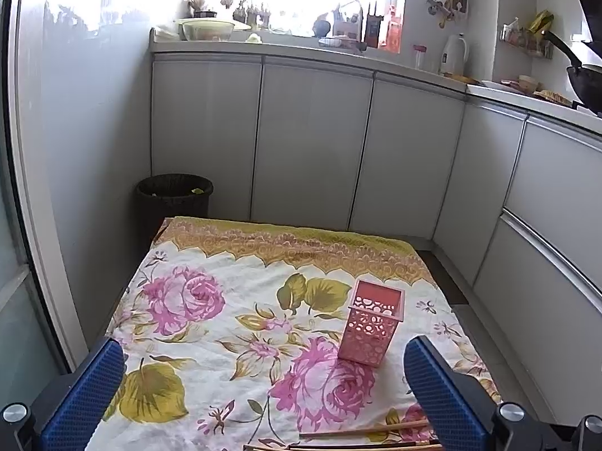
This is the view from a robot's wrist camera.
What depth does the camera see the pink perforated holder at, in inches? Format: JSON
Answer:
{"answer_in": 17.9}
Before I go further, how long is the pink perforated holder, in inches? Format: JSON
Answer:
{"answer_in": 4.7}
